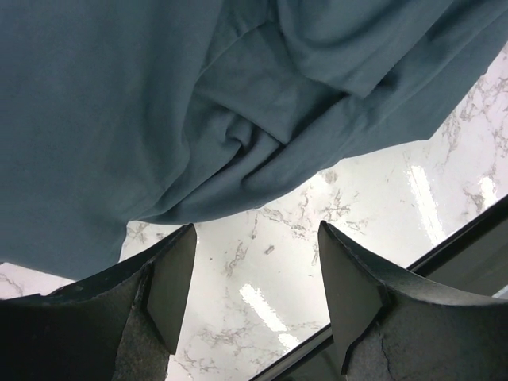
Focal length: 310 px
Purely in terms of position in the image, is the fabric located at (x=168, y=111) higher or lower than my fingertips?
Higher.
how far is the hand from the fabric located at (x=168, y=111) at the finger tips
About 4.4 inches.
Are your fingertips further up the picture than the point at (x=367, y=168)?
No.
